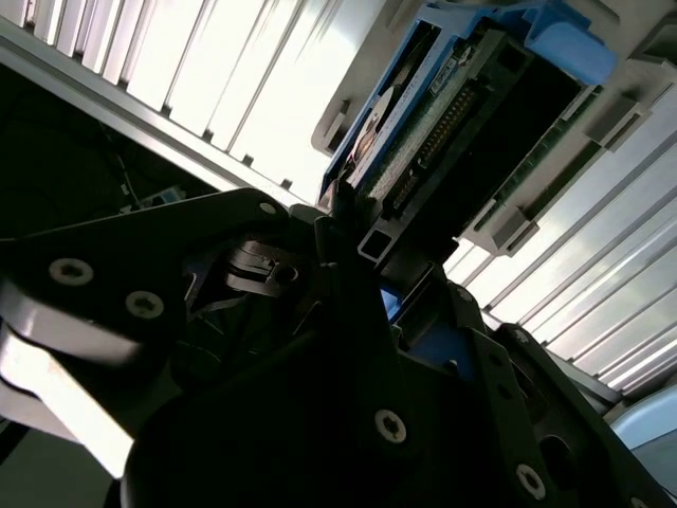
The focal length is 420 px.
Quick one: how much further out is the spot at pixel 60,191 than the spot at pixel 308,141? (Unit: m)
0.950

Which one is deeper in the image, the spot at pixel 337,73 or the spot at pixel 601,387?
spot at pixel 601,387

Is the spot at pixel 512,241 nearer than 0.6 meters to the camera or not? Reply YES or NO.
YES

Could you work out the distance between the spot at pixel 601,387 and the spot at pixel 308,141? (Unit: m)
0.423

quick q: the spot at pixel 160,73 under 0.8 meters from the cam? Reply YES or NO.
YES

